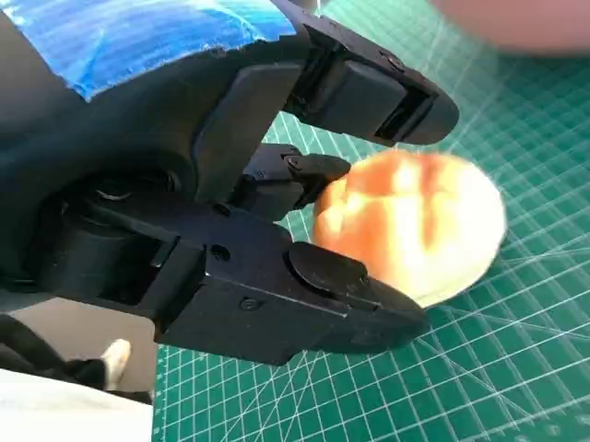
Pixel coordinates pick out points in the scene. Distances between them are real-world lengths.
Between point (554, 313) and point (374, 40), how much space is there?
0.261 metres

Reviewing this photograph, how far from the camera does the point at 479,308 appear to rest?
143mm

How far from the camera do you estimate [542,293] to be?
0.135 meters

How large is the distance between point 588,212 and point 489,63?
4.78 inches

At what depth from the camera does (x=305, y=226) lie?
22.0cm

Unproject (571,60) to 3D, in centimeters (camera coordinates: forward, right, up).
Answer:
(19.0, 14.7, 8.6)

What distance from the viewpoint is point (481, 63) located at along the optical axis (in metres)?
0.223

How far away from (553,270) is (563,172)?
0.049m

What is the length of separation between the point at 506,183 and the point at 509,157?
1.6 cm

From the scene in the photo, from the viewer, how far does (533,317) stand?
0.433 feet

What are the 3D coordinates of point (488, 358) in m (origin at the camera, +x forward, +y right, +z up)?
(0.132, 0.071, -0.050)

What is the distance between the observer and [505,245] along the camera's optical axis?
152 mm

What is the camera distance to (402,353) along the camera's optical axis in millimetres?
148

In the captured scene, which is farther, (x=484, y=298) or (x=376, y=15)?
(x=376, y=15)

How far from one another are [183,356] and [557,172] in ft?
0.690

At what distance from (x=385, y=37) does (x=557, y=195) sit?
20.9 cm

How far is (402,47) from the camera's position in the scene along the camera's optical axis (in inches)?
10.97

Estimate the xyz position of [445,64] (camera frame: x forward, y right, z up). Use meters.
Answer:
(0.240, 0.102, 0.106)

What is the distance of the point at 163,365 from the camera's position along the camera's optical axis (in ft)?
0.687
